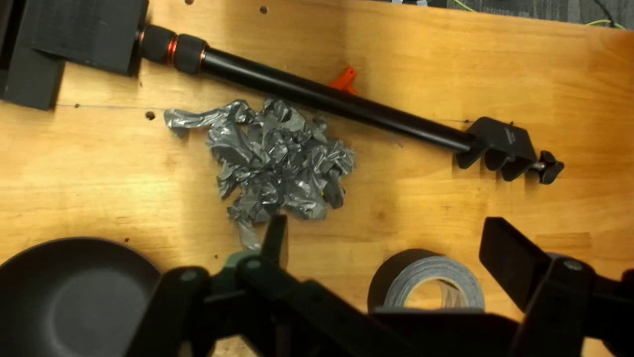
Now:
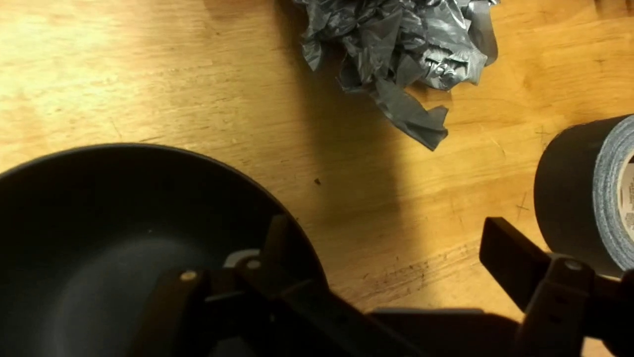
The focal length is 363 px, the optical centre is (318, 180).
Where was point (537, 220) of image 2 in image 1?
[366, 307]
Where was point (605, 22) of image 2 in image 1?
[457, 180]
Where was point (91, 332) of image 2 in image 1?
[66, 315]
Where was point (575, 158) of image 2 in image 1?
[389, 275]
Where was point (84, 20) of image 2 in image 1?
[102, 149]
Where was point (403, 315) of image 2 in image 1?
on the gripper
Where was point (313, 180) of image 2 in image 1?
[212, 255]
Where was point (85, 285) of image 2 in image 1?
[69, 291]
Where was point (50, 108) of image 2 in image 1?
[74, 194]
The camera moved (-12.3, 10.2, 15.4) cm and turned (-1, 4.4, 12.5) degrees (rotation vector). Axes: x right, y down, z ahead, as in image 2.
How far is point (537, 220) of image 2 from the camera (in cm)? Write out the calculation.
Same point in image 1: (366, 307)
Lens distortion: small
Corrected for the turn = (366, 307) rotated by (1, -4.4, -12.5) degrees = (363, 289)
Shift in x = 363 - 537 = -174 px
Pixels from centre = 363 - 318 = 45 px
Depth = (focal length · move right - pixels from centre · move ahead) / shift = (363 · (-12.3) - 45 · 15.4) / (-174) = (-4464.9 - 693) / (-174) = -5157.9 / (-174) = 29.6 cm
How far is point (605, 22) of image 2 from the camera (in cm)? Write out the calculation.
Same point in image 1: (457, 180)
Lens distortion: small
Corrected for the turn = (457, 180) rotated by (1, -4.4, -12.5) degrees = (422, 147)
Shift in x = 422 - 605 = -183 px
Pixels from centre = 422 - 318 = 104 px
Depth = (focal length · move right - pixels from centre · move ahead) / shift = (363 · (-12.3) - 104 · 15.4) / (-183) = (-4464.9 - 1601.6) / (-183) = -6066.5 / (-183) = 33.2 cm
